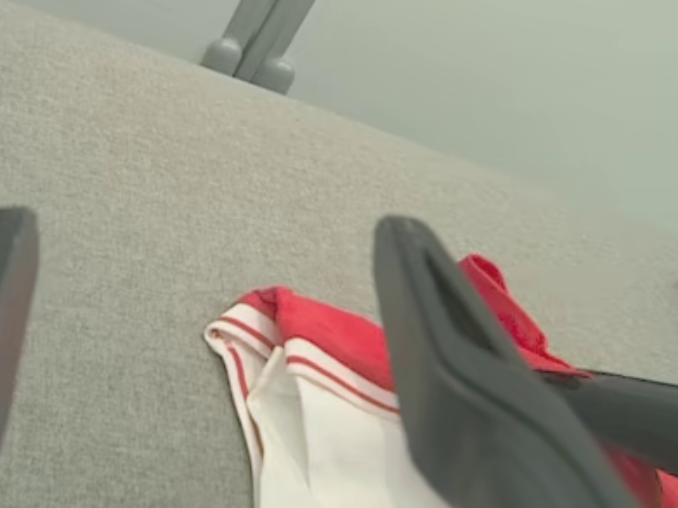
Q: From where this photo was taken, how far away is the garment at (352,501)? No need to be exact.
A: 301 mm.
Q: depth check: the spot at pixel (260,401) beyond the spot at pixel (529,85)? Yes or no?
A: No.
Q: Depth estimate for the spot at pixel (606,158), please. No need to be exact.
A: 1154 mm.
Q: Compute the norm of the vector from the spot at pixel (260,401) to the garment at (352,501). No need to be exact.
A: 50 mm.
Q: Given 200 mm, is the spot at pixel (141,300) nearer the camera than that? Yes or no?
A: No.
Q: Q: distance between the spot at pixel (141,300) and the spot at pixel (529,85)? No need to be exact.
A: 814 mm.
